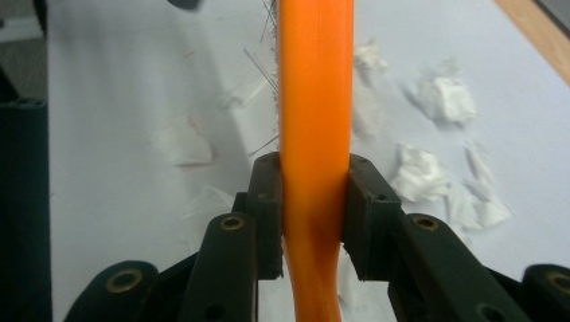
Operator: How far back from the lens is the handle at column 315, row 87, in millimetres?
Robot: Roughly 85 mm.
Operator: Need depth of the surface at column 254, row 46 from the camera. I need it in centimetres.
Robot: Roughly 28.7 cm.
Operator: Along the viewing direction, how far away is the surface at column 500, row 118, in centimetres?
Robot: Roughly 28.4 cm.
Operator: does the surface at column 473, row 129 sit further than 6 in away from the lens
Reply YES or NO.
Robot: YES.
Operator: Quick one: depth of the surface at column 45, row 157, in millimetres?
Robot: Roughly 217 mm.
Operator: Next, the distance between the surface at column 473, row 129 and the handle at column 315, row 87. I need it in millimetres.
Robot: Roughly 254 mm.
